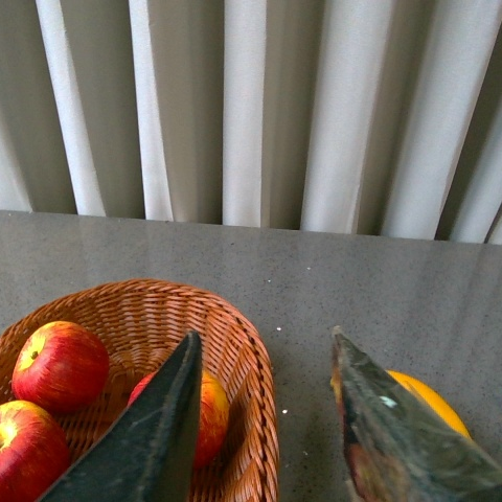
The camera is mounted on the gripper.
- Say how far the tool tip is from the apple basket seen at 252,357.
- 24.3cm from the fingertips.
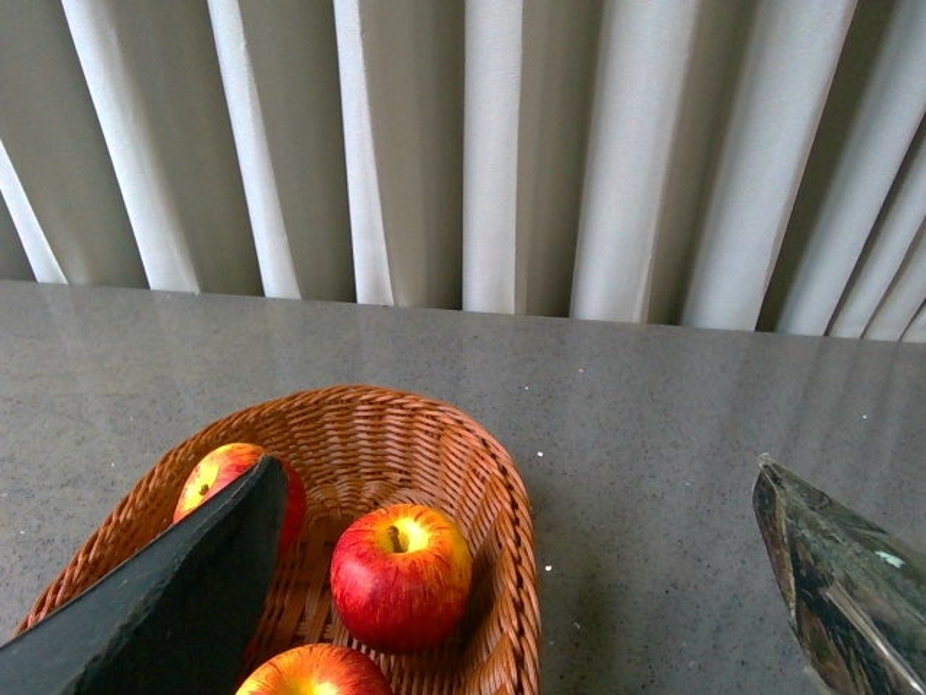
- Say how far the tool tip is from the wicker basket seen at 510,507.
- 23.5cm from the fingertips.
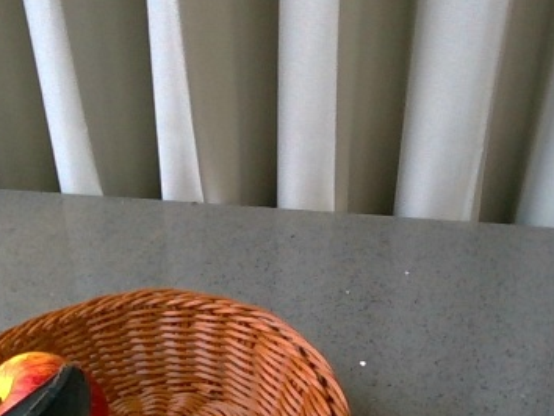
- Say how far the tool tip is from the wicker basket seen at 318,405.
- 24.8cm from the fingertips.
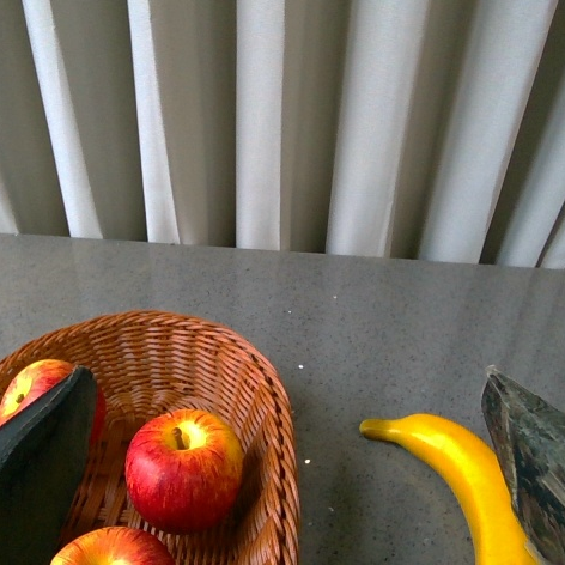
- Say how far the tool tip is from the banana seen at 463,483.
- 29.9cm from the fingertips.
